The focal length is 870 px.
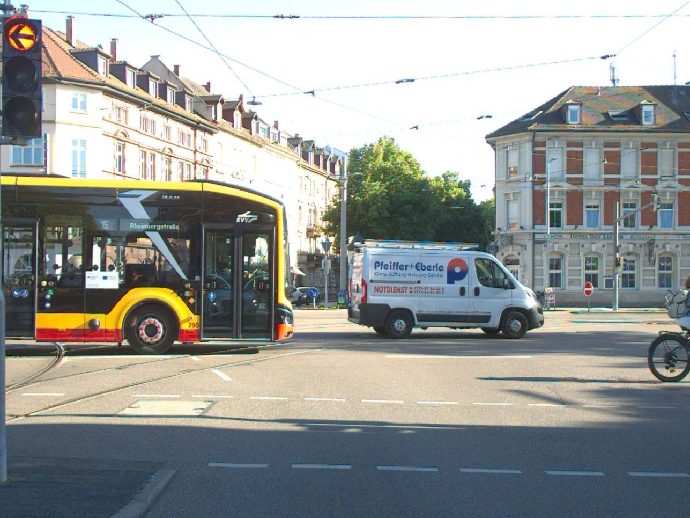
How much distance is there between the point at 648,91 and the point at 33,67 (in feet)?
204

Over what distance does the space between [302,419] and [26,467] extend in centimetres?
319

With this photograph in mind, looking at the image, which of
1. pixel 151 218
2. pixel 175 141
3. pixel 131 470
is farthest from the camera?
pixel 175 141

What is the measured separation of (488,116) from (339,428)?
15392 mm

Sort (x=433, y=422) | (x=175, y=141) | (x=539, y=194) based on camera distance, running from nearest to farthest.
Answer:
(x=433, y=422), (x=539, y=194), (x=175, y=141)

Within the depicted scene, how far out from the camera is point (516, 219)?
2318 inches

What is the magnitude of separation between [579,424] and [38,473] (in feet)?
18.4

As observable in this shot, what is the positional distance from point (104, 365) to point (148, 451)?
7557 millimetres

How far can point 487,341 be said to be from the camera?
67.8 feet

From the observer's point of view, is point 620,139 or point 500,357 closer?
point 500,357

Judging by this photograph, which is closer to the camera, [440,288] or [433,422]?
[433,422]

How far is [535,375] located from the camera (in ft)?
45.0

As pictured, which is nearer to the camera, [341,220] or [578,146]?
[578,146]

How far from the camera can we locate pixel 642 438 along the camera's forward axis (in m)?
8.47

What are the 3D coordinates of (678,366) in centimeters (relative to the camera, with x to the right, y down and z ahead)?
(519, 159, 1341)

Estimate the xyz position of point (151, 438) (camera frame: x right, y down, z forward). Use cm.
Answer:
(-177, 157, 790)

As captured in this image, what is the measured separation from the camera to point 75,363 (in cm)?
1492

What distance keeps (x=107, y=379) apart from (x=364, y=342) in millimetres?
8675

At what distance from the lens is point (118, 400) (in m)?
10.3

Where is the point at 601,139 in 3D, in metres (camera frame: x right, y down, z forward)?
(17.18, -7.59, 58.03)

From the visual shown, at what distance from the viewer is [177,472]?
6.70m

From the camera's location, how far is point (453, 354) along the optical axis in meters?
17.3

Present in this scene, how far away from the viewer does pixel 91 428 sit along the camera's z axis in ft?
26.8
